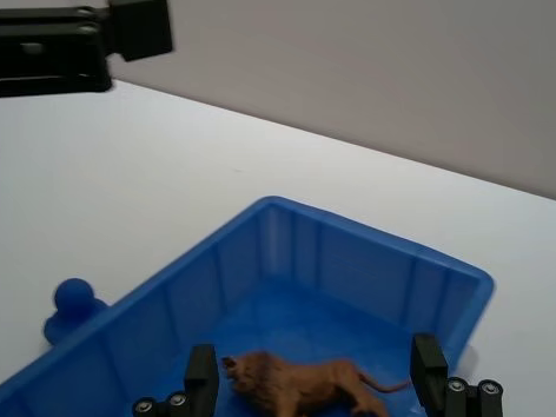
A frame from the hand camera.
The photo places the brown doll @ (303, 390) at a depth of 10.3 inches.
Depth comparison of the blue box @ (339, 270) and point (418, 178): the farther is point (418, 178).
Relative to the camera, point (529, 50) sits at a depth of 17.2 inches.
